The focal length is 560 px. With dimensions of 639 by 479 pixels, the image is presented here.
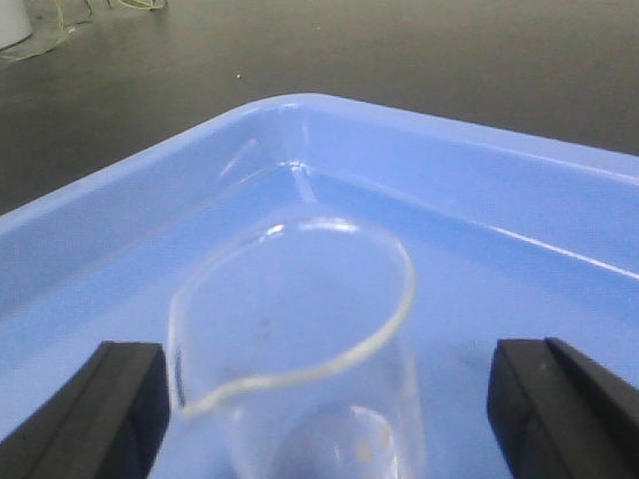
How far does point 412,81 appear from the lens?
0.373 m

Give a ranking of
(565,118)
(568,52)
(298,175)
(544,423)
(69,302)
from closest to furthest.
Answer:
(544,423)
(69,302)
(298,175)
(565,118)
(568,52)

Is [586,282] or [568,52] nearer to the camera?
[586,282]

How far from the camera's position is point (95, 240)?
22.8cm

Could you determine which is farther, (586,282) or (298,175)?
(298,175)

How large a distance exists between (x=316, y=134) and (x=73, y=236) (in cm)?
11.1

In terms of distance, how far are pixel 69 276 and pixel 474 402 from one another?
0.522 feet

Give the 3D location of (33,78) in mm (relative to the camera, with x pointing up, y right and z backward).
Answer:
(154, -271, -542)

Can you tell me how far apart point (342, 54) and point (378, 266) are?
0.295 meters

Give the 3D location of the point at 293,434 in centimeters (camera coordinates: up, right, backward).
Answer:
(-5.2, -0.7, -15.2)

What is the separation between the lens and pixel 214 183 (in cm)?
25.8

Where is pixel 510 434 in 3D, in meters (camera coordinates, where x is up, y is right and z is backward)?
(-0.033, 0.032, -0.096)

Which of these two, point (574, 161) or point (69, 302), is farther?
point (69, 302)

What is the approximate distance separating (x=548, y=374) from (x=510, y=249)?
108mm

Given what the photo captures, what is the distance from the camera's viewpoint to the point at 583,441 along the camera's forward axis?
0.081 meters

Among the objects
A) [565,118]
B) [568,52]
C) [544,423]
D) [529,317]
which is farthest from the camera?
[568,52]

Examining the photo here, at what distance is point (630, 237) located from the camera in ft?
0.565

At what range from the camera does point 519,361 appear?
0.326 ft

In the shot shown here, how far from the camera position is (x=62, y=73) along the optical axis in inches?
21.16

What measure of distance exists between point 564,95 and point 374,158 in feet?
0.498

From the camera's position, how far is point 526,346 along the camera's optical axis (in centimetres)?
10.4

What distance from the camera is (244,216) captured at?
0.819 feet

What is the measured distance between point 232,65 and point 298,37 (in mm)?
83
